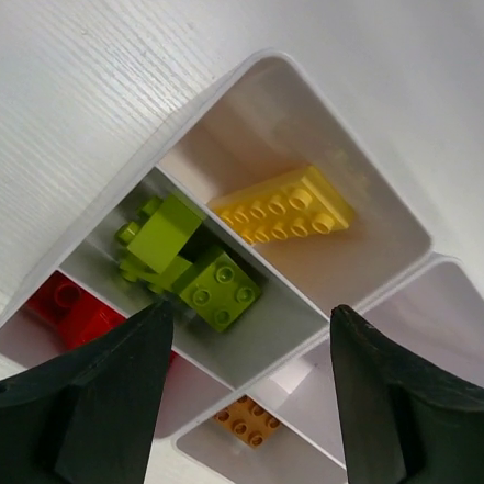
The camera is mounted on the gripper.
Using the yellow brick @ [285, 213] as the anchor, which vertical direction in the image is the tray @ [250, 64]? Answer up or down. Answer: up
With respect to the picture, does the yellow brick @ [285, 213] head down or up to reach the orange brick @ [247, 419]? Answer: down
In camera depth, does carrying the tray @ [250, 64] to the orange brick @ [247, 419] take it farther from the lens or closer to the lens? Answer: farther
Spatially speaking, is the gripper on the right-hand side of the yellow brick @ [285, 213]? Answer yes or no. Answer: no
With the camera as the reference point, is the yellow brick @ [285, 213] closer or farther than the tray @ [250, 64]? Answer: farther
